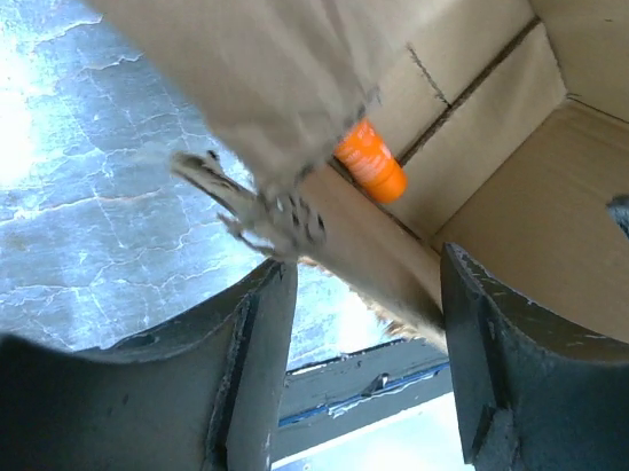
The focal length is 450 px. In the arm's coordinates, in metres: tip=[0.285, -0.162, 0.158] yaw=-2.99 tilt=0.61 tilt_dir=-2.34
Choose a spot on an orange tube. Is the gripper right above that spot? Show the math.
Orange tube: pixel (362, 150)
Where the gripper would land: (244, 122)
Offset right in the picture ≈ 0.058 m
Offset up in the picture ≈ -0.017 m
Picture right, in the arm's axes = (cos(yaw), sin(yaw)) = (cos(-2.99), sin(-2.99)) = (-0.989, -0.151)
Picture up, in the arm's axes = (-sin(yaw), cos(yaw)) = (0.151, -0.989)
Move = offset right * picture right + offset up * picture up = 0.058 * (-0.989, -0.151) + (-0.017) * (0.151, -0.989) = (-0.060, 0.008) m
Target = tip + move = (0.285, -0.162) + (-0.060, 0.008) = (0.225, -0.154) m
Distance to move = sqrt((-0.060)^2 + 0.008^2) = 0.061 m
Lined up (within 0.02 m)? 0.061 >= 0.02, so no
